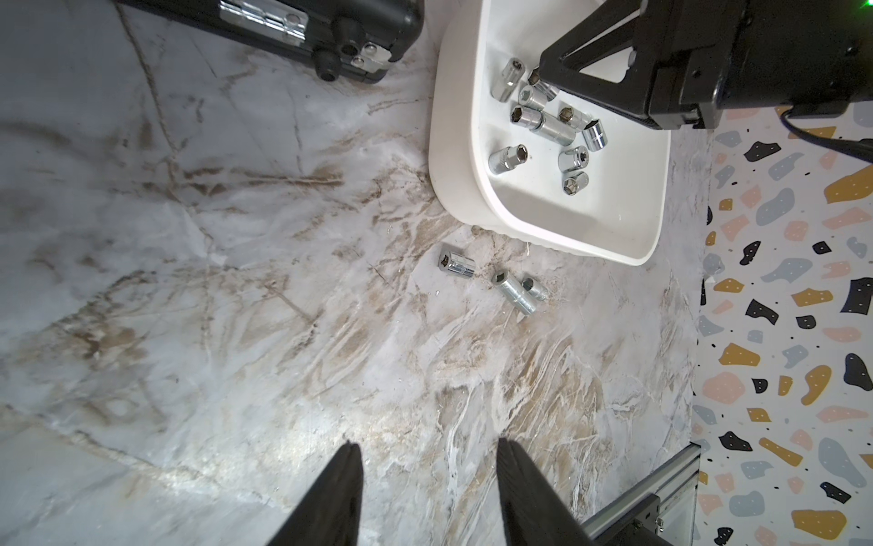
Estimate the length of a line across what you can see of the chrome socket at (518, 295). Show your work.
Physical size ≈ 4.9 cm
Opposite edges: (496, 273), (534, 311)
Size in pixels = √((534 − 496)² + (311 − 273)²) = 54 px
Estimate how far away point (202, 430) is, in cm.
15.7
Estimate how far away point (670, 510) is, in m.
0.520
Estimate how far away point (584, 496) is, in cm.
36.6
